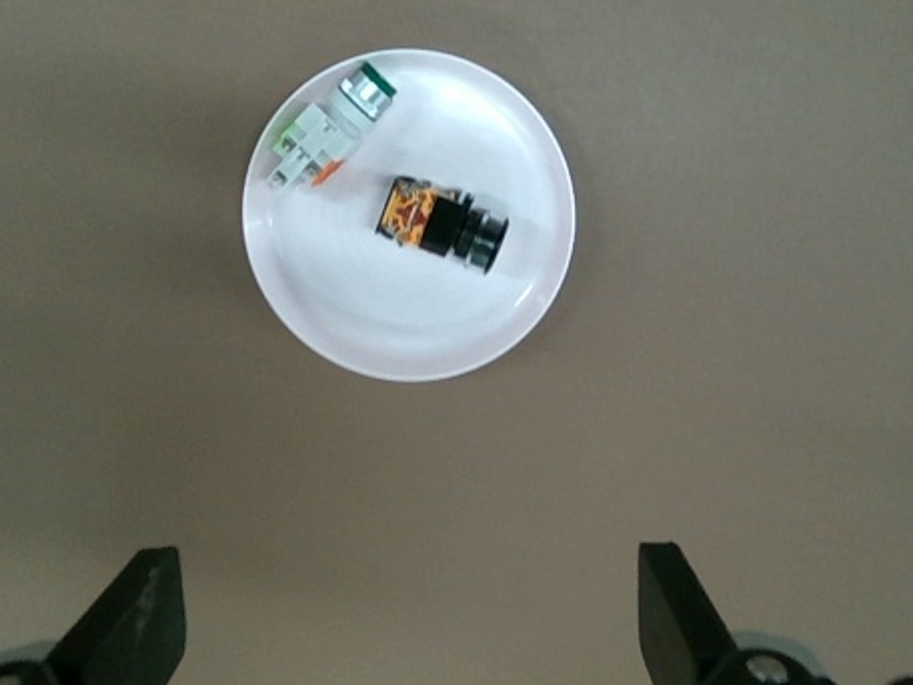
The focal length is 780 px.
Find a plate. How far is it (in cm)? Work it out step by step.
Position in the image: (397, 313)
Edge pixels: (243, 216), (573, 216)
Apparent span = 573 − 243 = 330 px
Physical span ≈ 18.4 cm
Distance = focal length × physical span ÷ apparent span = 780 × 18.4 ÷ 330 = 43.5 cm
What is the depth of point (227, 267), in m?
0.455
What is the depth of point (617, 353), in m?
0.459
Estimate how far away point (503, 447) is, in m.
0.474
